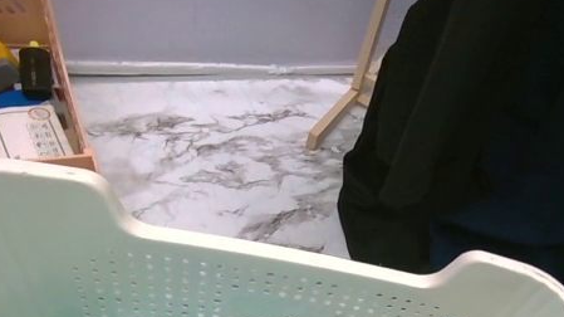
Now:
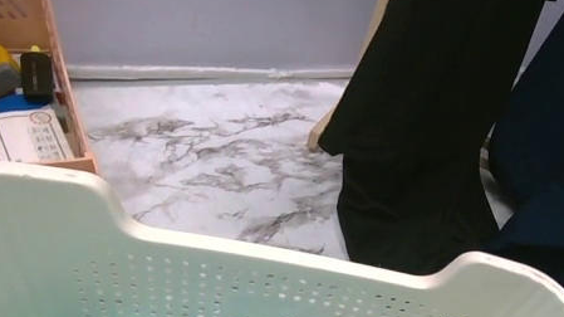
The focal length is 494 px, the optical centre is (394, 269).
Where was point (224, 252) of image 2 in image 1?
[224, 250]
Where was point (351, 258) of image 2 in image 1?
[351, 257]
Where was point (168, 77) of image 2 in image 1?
[168, 73]
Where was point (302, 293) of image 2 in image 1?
[302, 292]
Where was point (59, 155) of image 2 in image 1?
[58, 151]
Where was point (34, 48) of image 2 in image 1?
[33, 43]
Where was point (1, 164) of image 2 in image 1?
[0, 161]
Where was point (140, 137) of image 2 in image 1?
[139, 134]
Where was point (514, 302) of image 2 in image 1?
[516, 301]
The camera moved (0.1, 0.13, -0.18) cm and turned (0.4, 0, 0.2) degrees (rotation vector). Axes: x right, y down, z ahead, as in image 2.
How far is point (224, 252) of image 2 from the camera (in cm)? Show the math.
Same point in image 1: (224, 250)
Lens distortion: small
Corrected for the turn = (224, 250) rotated by (-0.4, 0, -0.2) degrees = (224, 254)
Parallax in y = 254 - 252 = 2 px, too small to triangulate
Depth by eye ≈ 29.1 cm
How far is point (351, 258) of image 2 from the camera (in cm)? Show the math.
Same point in image 1: (351, 257)
Lens distortion: small
Corrected for the turn = (351, 257) rotated by (-0.4, 0, -0.2) degrees = (351, 261)
Parallax in y = 261 - 258 = 3 px, too small to triangulate
Depth by eye ≈ 52.5 cm
